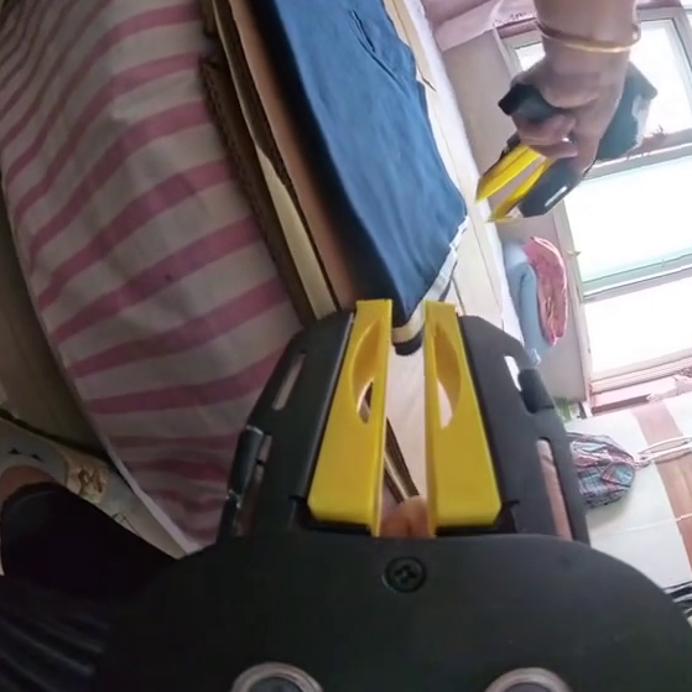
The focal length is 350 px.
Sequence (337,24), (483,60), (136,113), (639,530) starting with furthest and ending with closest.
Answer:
(483,60) > (639,530) > (337,24) > (136,113)

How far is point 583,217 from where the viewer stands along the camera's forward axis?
8.910ft

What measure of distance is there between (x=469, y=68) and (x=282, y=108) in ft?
10.45

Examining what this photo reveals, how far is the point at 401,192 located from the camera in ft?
1.20

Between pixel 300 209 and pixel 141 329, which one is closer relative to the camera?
pixel 300 209

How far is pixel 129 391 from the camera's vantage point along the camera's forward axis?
357 mm

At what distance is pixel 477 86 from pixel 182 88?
3.18m

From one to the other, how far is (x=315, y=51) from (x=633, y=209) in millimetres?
3759

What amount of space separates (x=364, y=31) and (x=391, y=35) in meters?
0.12

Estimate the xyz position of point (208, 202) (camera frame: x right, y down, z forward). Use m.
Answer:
(-0.112, -0.109, 0.252)

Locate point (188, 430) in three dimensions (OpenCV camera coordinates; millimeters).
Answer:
(-162, 88, 340)

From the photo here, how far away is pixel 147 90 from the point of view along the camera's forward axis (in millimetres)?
209

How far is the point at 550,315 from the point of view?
2417mm

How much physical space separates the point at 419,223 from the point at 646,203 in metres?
3.68

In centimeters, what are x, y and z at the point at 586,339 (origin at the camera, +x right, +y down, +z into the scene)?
(242.4, -1.1, 299.3)

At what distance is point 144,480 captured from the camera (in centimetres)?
47.9

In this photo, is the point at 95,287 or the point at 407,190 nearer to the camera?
the point at 95,287

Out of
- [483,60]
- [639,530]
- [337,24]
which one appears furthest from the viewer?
[483,60]

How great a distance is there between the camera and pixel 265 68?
8.18 inches

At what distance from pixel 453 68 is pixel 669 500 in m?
3.91

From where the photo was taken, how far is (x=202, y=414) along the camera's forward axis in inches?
12.63

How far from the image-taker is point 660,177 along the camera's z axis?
2201mm

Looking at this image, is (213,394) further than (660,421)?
No
